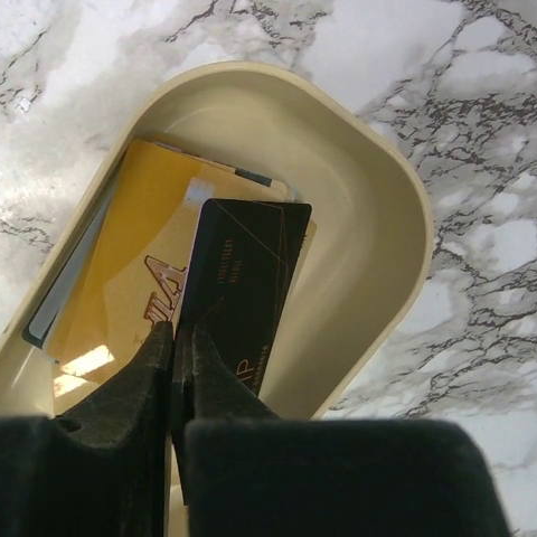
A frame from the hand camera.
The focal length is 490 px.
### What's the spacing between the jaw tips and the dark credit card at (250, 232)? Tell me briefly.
1.5 inches in a straight line.

